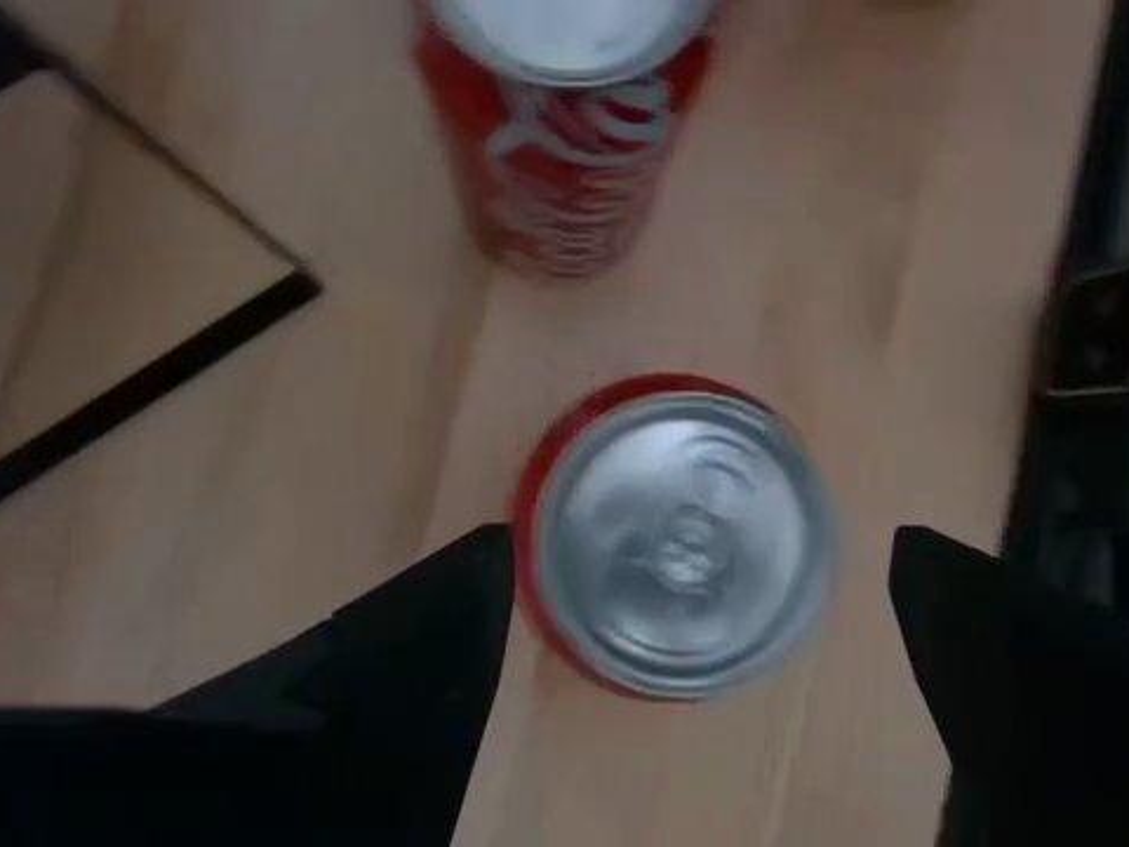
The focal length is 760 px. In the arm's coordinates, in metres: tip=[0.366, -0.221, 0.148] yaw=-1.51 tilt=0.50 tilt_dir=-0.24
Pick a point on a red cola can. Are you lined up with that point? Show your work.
Red cola can: pixel (563, 78)
Spot straight below the gripper: (671, 556)
Offset right in the image ≈ -0.020 m
Offset up in the image ≈ 0.088 m
Image right, in the arm's axes = (cos(yaw), sin(yaw)) = (cos(-1.51), sin(-1.51)) = (0.061, -0.998)
Image up, in the arm's axes = (-sin(yaw), cos(yaw)) = (0.998, 0.061)
Move = offset right × image right + offset up × image up = -0.020 × (0.061, -0.998) + 0.088 × (0.998, 0.061) = (0.087, 0.025) m
New position = tip + move = (0.366, -0.221) + (0.087, 0.025) = (0.453, -0.196) m
Length of the move = √(0.087² + 0.025²) = 0.091 m
Lined up (within 0.02 m)? 0.091 ≥ 0.02, so no
